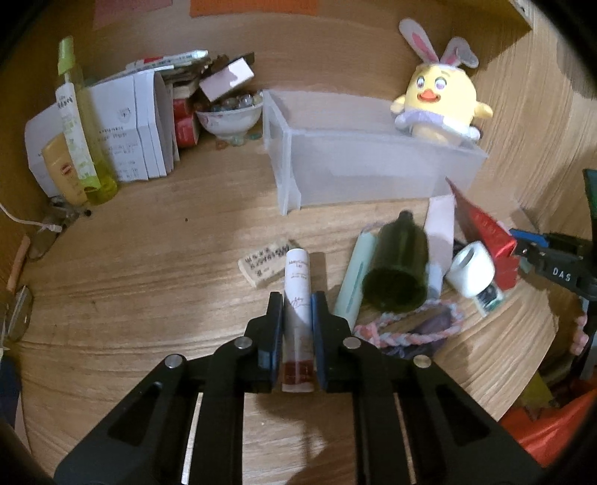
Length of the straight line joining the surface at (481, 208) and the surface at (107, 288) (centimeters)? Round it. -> 43
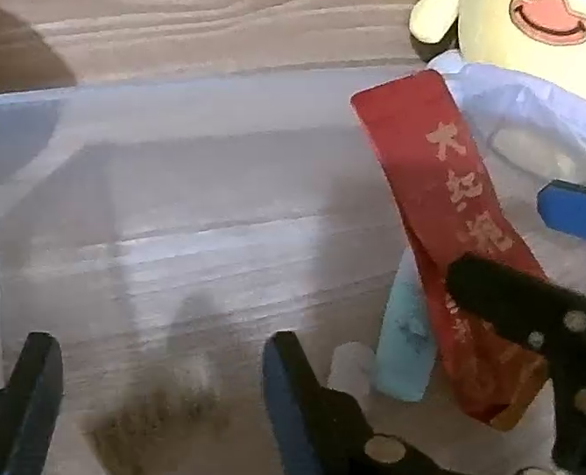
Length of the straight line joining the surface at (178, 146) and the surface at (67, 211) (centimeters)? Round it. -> 5
